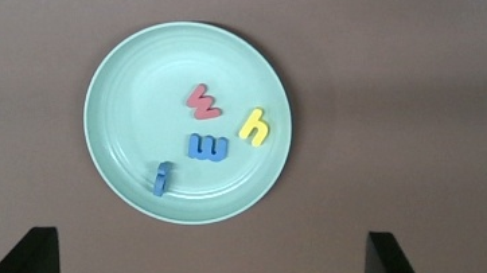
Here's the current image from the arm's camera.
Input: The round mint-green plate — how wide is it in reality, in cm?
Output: 19.8 centimetres.
